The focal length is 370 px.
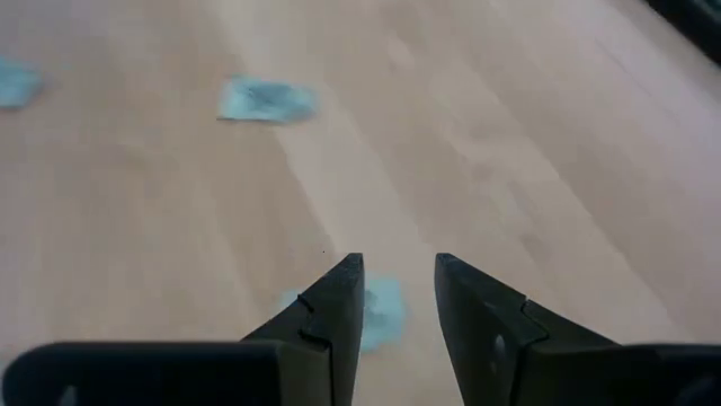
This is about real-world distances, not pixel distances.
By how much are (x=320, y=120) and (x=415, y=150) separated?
0.202ft

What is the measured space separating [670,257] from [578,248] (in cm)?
5.1

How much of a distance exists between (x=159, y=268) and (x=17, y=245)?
0.078m

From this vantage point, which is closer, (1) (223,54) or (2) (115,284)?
(2) (115,284)

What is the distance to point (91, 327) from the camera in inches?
6.91

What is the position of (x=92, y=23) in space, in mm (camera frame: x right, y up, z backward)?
(-190, 128, -253)

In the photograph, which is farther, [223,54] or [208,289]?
[223,54]

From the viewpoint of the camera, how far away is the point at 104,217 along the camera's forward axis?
198mm

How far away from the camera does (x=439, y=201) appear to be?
0.208 meters

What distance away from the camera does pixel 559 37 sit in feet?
0.854

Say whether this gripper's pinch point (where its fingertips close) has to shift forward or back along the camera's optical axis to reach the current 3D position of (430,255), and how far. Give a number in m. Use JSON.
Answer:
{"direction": "forward", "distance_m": 0.086}

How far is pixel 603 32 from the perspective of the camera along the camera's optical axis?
26.4 cm

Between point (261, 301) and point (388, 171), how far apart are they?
0.099 meters

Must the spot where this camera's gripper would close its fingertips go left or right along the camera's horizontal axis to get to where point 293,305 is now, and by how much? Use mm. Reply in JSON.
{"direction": "left", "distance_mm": 24}

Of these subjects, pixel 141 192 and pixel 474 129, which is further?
pixel 474 129

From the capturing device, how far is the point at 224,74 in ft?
0.783

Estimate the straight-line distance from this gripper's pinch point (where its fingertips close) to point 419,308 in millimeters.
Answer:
84

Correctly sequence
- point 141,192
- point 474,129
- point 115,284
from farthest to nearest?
point 474,129
point 141,192
point 115,284

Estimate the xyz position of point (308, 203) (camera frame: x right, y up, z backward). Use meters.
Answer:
(-0.031, 0.001, -0.205)

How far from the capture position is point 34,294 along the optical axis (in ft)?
0.593

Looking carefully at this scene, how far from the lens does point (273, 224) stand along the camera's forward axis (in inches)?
7.84

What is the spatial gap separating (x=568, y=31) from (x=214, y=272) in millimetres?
289

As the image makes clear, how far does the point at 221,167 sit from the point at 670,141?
0.278m

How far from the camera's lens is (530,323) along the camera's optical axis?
6.4 cm

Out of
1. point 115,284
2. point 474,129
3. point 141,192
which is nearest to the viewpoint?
point 115,284

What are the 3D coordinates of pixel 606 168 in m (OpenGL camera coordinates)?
(0.148, 0.022, -0.219)

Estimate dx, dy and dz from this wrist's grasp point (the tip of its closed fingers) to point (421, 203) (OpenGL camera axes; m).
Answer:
(0.023, 0.020, -0.097)
